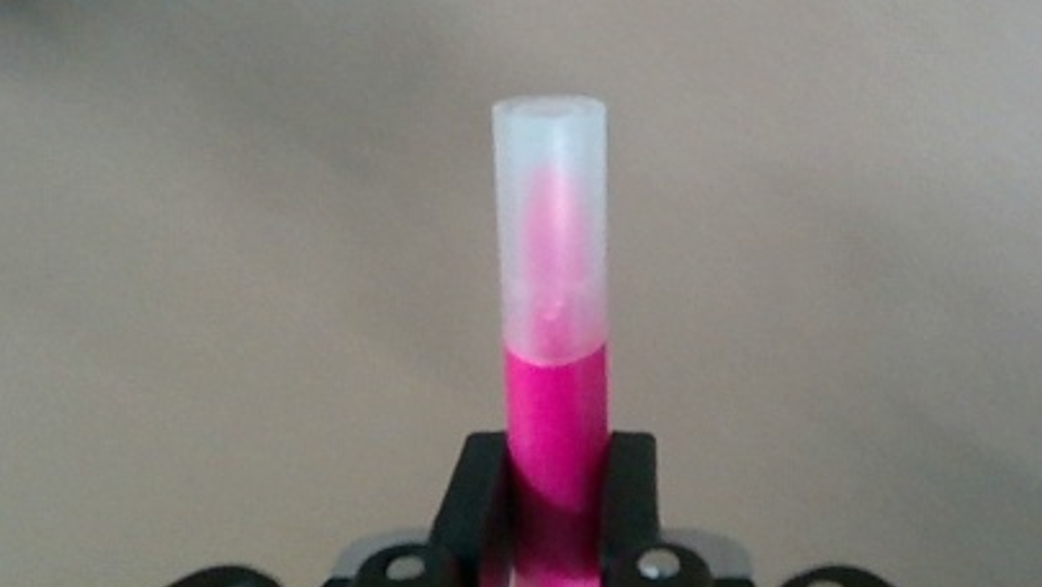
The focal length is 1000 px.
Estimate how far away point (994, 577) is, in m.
0.313
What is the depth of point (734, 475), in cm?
31.8
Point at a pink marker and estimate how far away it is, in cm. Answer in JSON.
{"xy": [549, 140], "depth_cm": 13.2}
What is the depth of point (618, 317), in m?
0.313
